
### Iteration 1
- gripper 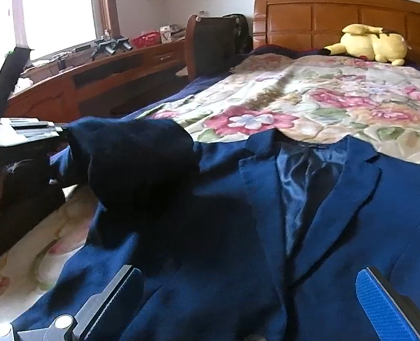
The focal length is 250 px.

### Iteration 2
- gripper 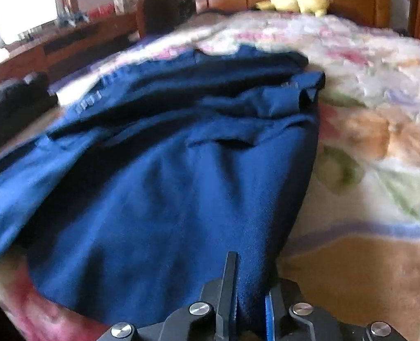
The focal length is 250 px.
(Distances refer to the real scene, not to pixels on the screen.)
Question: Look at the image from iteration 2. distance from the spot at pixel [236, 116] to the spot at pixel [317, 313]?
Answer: About 24.9cm

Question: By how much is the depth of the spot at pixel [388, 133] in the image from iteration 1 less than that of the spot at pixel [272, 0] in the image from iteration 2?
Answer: 101.7cm

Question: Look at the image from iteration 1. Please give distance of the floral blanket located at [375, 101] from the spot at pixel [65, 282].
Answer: About 91.6cm

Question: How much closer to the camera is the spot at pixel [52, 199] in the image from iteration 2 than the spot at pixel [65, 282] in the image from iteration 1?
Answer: 6.5cm

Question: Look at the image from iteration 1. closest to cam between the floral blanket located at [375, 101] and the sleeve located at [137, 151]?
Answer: The sleeve

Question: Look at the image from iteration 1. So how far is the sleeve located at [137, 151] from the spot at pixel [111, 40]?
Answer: About 151.9cm

